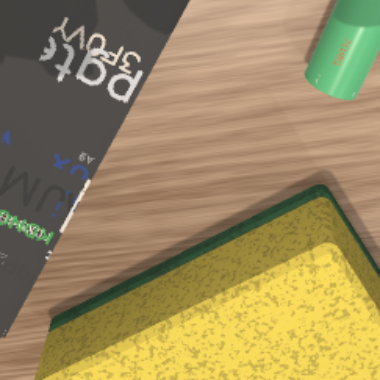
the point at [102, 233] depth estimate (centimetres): 25.1
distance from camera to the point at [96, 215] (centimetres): 24.8
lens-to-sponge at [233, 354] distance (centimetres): 23.0
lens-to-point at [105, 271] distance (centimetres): 25.8
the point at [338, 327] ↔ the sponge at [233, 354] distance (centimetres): 2.9
